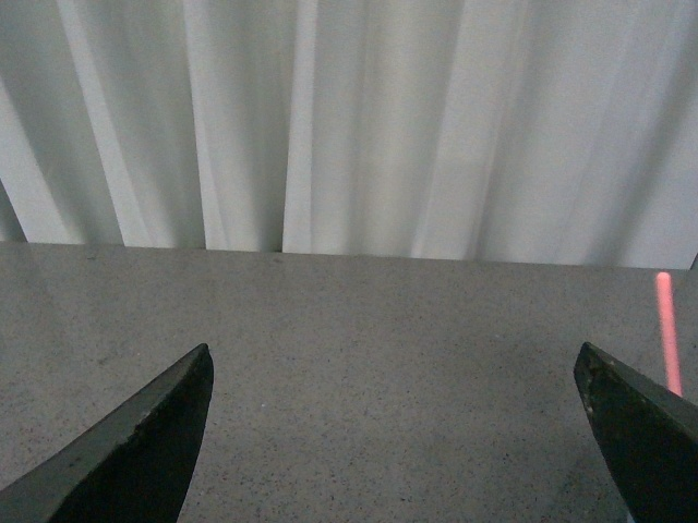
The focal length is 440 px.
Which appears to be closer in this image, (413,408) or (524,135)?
(413,408)

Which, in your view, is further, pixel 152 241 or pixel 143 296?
pixel 152 241

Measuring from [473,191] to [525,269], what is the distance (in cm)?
15.7

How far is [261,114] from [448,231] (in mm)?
330

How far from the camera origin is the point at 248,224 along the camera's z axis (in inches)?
27.21

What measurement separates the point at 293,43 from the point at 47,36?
322mm

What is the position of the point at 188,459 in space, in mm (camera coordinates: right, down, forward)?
(-32, 39, 87)

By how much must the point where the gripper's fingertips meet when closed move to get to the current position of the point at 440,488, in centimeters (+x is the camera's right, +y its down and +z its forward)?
(6.8, 16.3, 26.0)

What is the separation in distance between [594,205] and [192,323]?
0.590 meters

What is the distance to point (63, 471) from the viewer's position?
2.45 inches

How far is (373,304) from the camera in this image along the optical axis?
1.947 ft

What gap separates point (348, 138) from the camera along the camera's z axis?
0.607m

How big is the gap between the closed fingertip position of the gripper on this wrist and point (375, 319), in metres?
0.465

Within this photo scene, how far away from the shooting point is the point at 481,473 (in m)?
0.374

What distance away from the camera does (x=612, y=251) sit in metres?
0.692

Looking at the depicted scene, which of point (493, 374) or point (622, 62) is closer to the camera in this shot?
point (493, 374)

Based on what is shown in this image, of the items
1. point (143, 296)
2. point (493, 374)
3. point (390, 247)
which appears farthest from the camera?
point (390, 247)

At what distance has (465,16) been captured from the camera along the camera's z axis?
50.6cm

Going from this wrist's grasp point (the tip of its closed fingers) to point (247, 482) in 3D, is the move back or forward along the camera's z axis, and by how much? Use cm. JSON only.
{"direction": "forward", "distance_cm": 26.1}

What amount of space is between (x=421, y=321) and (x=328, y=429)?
0.207 metres

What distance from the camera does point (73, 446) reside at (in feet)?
0.220

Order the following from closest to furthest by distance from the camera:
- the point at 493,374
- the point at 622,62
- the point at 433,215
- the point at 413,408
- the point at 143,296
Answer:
the point at 413,408 < the point at 493,374 < the point at 622,62 < the point at 143,296 < the point at 433,215

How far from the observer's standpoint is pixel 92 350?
0.501 meters

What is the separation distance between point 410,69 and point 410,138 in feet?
0.304

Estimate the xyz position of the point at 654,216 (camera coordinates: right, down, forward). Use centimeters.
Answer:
(45.3, -7.7, 63.8)

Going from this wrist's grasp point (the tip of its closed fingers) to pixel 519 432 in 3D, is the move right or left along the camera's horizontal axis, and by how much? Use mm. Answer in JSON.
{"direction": "right", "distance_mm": 154}

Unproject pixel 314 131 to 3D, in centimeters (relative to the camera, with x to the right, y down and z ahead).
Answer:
(-4.6, -18.6, 59.2)
